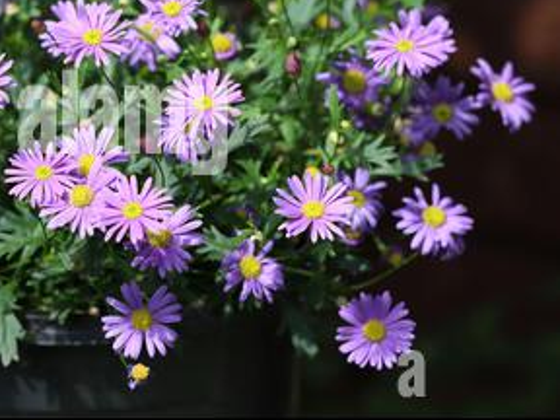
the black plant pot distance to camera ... 72.0 centimetres
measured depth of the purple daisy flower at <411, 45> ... 69.7 centimetres
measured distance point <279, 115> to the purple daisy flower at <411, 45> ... 6.7 centimetres
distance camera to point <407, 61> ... 69.2 centimetres
